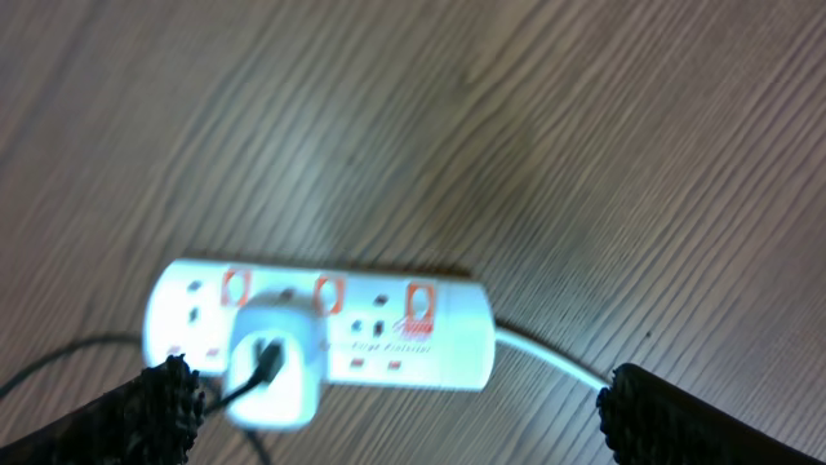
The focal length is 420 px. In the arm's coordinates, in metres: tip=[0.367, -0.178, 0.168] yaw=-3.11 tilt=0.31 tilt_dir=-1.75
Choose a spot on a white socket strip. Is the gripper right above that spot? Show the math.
White socket strip: at (368, 328)
Going straight down, the gripper lands at: (391, 252)
Gap right in the image: about -0.013 m
Gap up in the image: about -0.042 m
Image right, in the arm's axes = (cos(yaw), sin(yaw)) = (cos(-3.11), sin(-3.11)) = (-1.000, -0.032)
Image up, in the arm's axes = (-sin(yaw), cos(yaw)) = (0.032, -1.000)
Move = gap right * image right + gap up * image up = -0.013 * (-1.000, -0.032) + (-0.042) * (0.032, -1.000) = (0.012, 0.042) m
Target = tip + move = (0.367, -0.178) + (0.012, 0.042) = (0.379, -0.136) m
Length of the move = sqrt(0.012^2 + 0.042^2) = 0.044 m
Lined up (within 0.02 m)? 0.044 >= 0.02, so no
